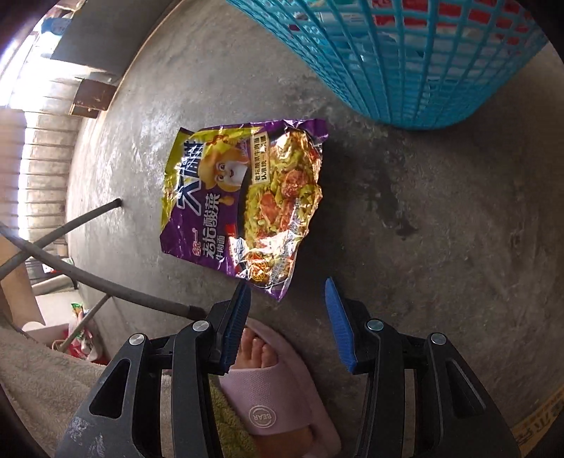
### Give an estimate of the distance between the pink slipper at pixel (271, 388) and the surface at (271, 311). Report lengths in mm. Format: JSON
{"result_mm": 86}

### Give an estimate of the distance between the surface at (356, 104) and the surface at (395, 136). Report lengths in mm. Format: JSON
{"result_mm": 45}

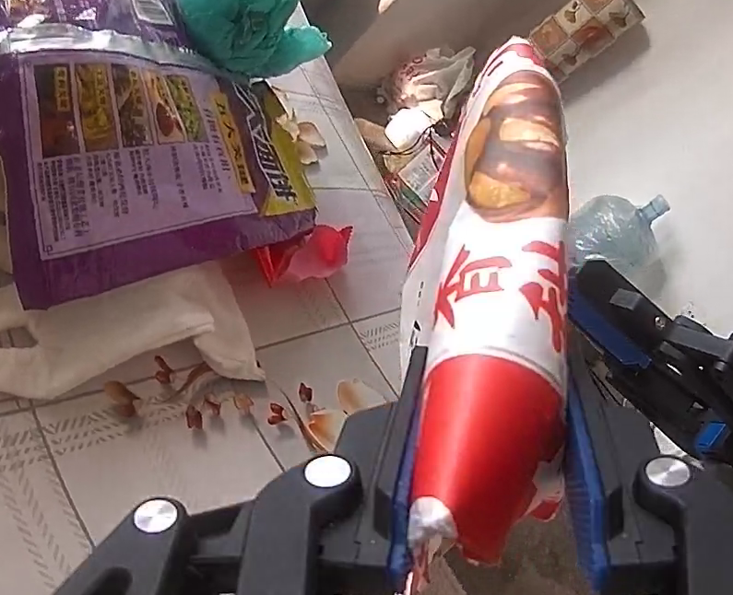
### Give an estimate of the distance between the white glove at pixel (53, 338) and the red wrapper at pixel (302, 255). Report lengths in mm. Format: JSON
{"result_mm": 155}

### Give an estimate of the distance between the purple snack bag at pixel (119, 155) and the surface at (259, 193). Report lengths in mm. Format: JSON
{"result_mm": 88}

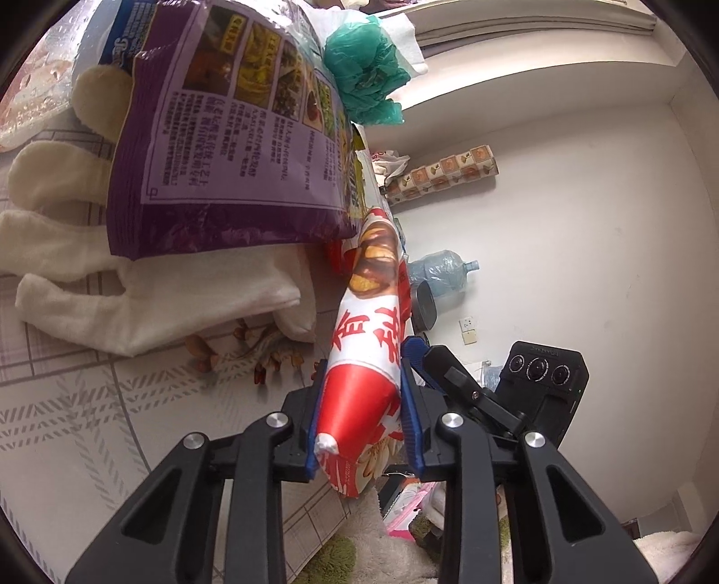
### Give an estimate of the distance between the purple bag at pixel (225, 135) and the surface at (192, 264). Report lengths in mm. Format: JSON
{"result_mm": 54}

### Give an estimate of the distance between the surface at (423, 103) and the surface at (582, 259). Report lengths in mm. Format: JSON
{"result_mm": 1282}

